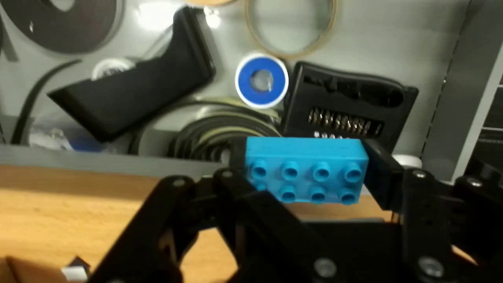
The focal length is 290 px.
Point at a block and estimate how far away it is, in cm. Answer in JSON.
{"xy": [306, 168], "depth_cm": 15.1}
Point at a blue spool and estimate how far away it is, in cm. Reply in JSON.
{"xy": [246, 80], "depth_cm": 33.6}
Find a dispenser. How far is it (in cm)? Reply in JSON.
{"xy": [149, 89], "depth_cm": 33.4}
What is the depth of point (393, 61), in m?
0.34
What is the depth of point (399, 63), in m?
0.34
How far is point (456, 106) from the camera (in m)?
0.32
